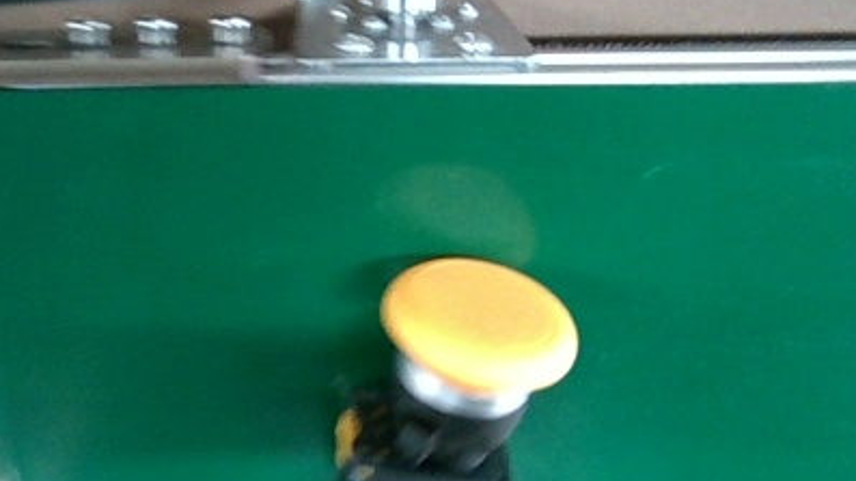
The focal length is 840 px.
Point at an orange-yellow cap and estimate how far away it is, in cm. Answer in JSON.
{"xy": [471, 322], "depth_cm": 17.6}
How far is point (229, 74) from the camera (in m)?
0.166
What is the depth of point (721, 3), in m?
0.224
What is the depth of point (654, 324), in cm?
18.8
